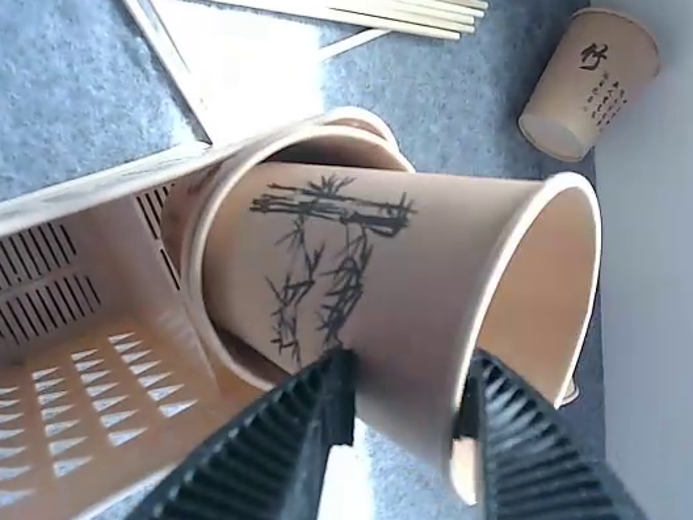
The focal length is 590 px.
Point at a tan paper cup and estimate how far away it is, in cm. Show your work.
Position in the image: (605, 59)
Edge pixels: (549, 65), (624, 104)
Apparent size = √((624 − 549)² + (104 − 65)²) = 85 px
Actual size ≈ 5.8 cm
Depth = focal length × actual size ÷ apparent size = 590 × 5.8 ÷ 85 = 40.3 cm
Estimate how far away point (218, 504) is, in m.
0.085
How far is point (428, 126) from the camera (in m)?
0.386
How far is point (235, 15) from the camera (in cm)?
30.7
